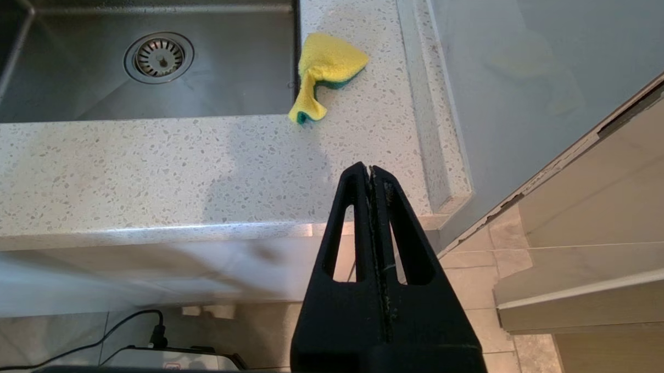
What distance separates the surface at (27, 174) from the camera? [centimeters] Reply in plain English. The distance between the lens and the surface at (27, 174) is 30 centimeters.
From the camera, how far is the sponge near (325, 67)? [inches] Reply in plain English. Along the camera's viewing axis, the sponge near (325, 67) is 13 inches out.
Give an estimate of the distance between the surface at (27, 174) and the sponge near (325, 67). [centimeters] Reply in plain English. The Euclidean distance from the surface at (27, 174) to the sponge near (325, 67) measures 28 centimeters.
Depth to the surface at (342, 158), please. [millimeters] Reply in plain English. Along the camera's viewing axis, the surface at (342, 158) is 308 millimeters out.
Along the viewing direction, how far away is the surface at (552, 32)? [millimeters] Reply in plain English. Relative to the camera, the surface at (552, 32) sits at a depth of 187 millimeters.
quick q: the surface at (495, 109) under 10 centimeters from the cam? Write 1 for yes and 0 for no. 0
